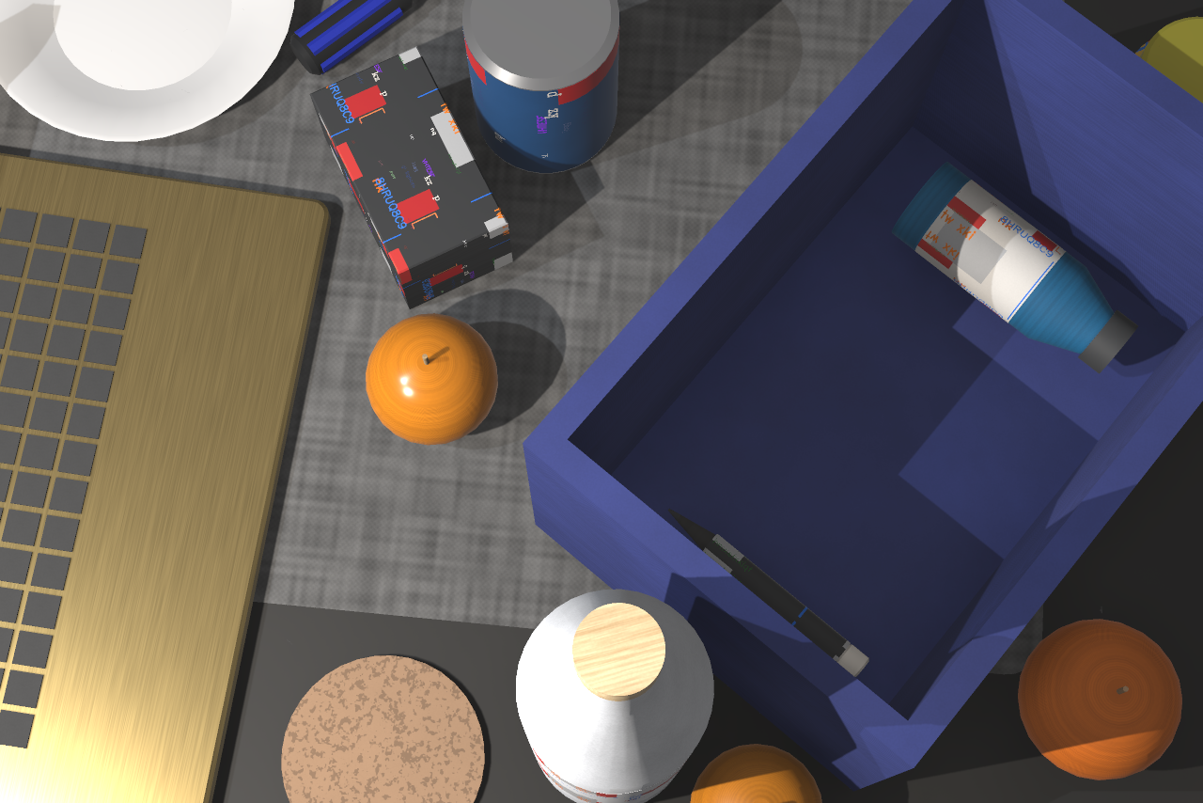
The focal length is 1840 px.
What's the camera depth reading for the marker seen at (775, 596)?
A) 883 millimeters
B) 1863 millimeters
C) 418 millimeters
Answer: A
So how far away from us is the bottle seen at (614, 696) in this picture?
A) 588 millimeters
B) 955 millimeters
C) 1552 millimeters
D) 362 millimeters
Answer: A
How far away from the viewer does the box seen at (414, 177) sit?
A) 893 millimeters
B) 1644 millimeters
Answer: A
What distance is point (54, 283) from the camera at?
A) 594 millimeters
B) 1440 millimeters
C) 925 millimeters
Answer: C
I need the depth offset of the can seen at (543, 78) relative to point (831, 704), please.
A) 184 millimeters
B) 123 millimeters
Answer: B
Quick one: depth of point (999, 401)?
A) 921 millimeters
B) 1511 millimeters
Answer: A
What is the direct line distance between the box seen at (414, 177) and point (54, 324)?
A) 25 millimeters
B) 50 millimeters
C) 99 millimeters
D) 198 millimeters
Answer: D
